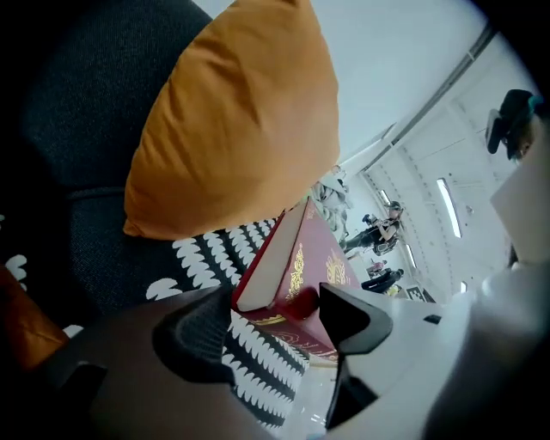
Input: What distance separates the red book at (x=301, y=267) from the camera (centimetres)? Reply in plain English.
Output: The range from the camera to the red book at (x=301, y=267) is 9.3 cm.
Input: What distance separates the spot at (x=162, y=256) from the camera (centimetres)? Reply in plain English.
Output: The range from the camera to the spot at (x=162, y=256) is 15.0 cm.
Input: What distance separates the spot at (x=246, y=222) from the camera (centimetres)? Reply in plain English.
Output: The range from the camera to the spot at (x=246, y=222) is 32.6 cm.
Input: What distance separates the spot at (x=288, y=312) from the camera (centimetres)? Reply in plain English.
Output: The range from the camera to the spot at (x=288, y=312) is 6.6 cm.
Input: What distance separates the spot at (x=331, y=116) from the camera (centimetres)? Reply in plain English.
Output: The range from the camera to the spot at (x=331, y=116) is 18.0 cm.
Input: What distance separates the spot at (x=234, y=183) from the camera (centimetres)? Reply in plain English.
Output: The range from the camera to the spot at (x=234, y=183) is 16.8 cm.
